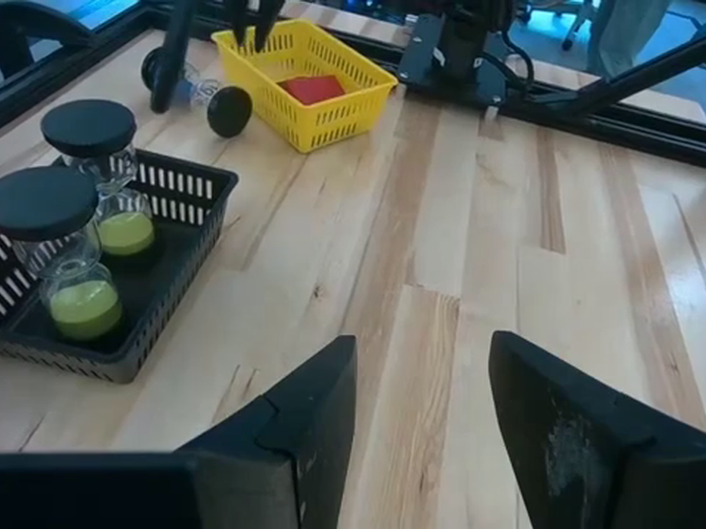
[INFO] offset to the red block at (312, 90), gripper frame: 8.4 cm to the left, 6.1 cm up and 40.3 cm forward
